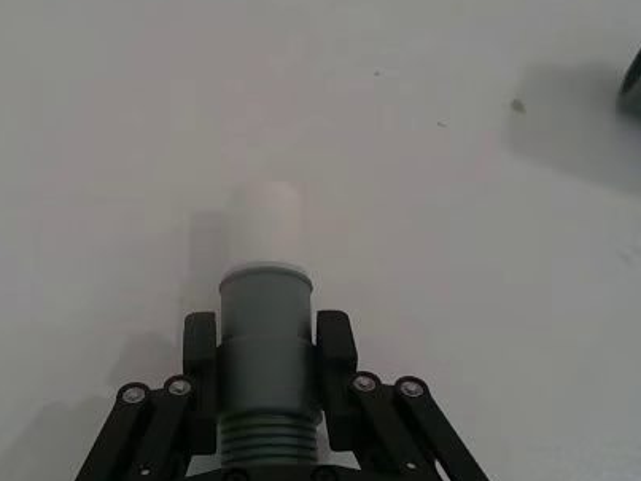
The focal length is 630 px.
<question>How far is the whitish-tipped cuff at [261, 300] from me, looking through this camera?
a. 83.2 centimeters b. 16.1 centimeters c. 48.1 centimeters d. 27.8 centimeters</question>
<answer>b</answer>
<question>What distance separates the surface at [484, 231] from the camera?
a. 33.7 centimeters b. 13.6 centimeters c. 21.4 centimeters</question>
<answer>c</answer>
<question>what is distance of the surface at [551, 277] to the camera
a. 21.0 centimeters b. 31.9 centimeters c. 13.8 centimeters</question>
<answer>a</answer>
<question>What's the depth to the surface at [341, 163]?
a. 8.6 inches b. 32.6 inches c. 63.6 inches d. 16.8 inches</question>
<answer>a</answer>
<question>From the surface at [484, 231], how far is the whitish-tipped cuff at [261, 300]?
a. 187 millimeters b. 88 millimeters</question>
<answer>b</answer>
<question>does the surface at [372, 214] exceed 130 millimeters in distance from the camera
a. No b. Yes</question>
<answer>b</answer>
